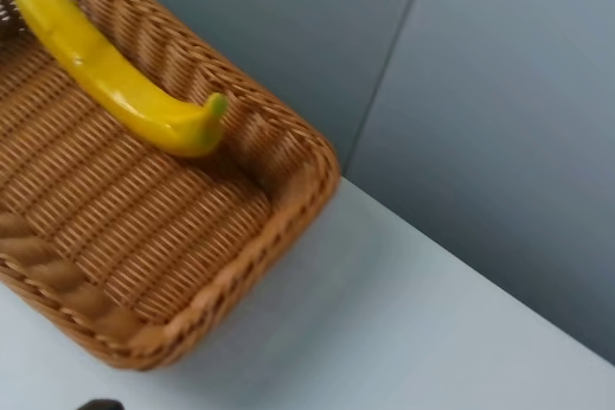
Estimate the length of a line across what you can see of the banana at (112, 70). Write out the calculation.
True span ≈ 16.1 cm
Edge pixels: (17, 5), (219, 142)
Span in pixels = √((219 − 17)² + (142 − 5)²) = 244 px
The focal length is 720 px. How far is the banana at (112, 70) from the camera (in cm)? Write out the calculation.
Depth = focal length × true span ÷ span in pixels = 720 × 16.1 ÷ 244 = 47.5 cm
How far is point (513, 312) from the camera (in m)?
0.57
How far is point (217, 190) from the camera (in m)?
0.54
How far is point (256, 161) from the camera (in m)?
0.54
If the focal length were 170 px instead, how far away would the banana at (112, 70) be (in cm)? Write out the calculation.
Depth = focal length × true span ÷ span in pixels = 170 × 16.1 ÷ 244 = 11.2 cm
